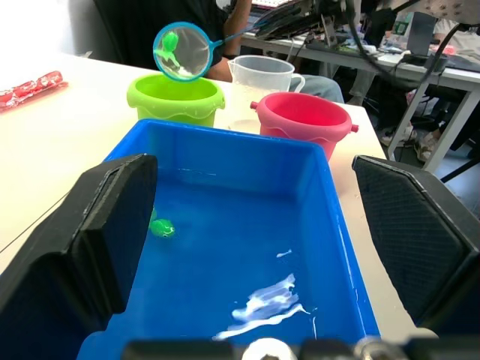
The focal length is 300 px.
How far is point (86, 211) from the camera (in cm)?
6.0
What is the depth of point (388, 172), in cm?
7.8
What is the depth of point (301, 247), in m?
0.280
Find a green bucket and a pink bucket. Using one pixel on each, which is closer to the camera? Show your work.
Green bucket: at (163, 90), depth ≈ 40.9 cm
Pink bucket: at (305, 125), depth ≈ 32.7 cm
Depths: 32.7 < 40.9
Answer: pink bucket
